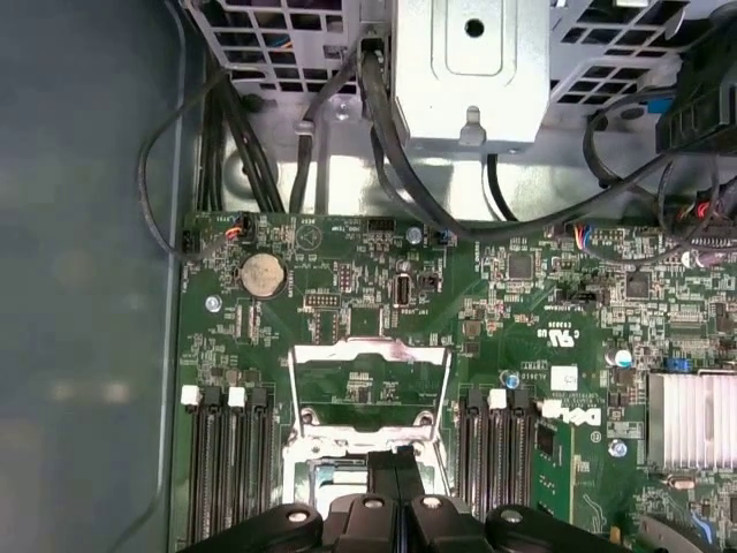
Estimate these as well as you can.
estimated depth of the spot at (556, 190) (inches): 9
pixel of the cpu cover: (369, 349)
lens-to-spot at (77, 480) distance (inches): 6
